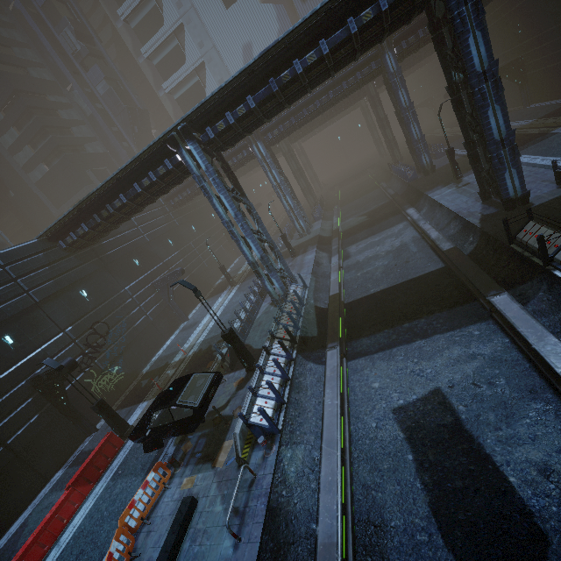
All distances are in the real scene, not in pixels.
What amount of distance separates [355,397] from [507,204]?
40.1 feet

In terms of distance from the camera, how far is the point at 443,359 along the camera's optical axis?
33.3ft

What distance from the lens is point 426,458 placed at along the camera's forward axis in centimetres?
775

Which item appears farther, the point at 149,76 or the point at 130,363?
the point at 149,76

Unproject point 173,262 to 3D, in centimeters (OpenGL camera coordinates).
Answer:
(-1154, 195, -3039)

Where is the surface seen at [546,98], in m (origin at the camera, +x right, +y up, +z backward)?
(26.54, 18.15, -27.98)

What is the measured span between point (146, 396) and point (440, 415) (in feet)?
54.6

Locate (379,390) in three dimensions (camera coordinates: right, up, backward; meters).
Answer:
(3.68, -4.11, -10.47)

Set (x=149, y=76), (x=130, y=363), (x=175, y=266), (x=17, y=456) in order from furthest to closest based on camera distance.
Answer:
(x=149, y=76), (x=175, y=266), (x=130, y=363), (x=17, y=456)

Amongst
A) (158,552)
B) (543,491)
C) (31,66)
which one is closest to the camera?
(543,491)

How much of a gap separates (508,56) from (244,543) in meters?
46.2

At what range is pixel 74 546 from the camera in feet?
33.5

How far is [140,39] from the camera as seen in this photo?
159ft

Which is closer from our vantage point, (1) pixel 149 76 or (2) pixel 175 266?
(2) pixel 175 266

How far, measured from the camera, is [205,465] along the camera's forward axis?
10234 millimetres

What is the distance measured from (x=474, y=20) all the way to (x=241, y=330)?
18048 mm

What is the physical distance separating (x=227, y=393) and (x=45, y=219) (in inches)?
1940

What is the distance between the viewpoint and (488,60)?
463 inches

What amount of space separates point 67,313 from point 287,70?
66.4 feet

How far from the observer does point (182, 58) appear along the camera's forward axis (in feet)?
160

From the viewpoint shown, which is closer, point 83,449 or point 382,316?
point 382,316

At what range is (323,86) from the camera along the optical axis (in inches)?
1000

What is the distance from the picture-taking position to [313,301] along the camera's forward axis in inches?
711
